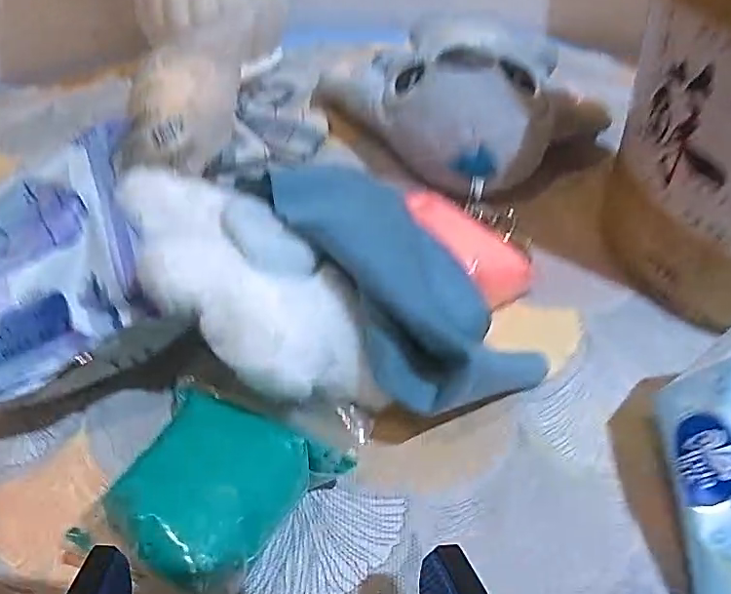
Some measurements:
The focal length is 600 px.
[request] depth check: pixel (335, 115) vs pixel (646, 125), which is farther
[reply] pixel (335, 115)
[request] i need the depth for pixel (148, 458)
[reply] 0.130 m
[request] What's the range from the camera to pixel (645, 361)?
[reply] 0.185 m
[request] checking depth order, pixel (62, 0) or pixel (719, 252) nearer the camera?
[reply] pixel (719, 252)
[request] What's the depth to pixel (333, 453)?
[reply] 0.143 m
[request] Quick check: how far is pixel (333, 453) from pixel (335, 115)?
[reply] 0.191 m
